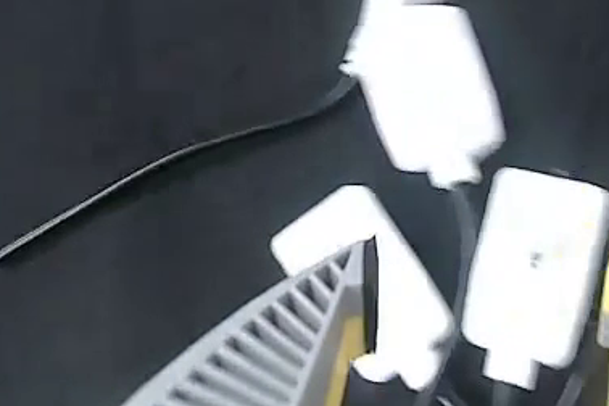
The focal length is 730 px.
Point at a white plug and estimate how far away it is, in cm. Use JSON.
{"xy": [546, 223], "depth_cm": 19.7}
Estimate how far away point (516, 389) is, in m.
0.201
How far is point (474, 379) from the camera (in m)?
0.203
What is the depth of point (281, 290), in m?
0.109
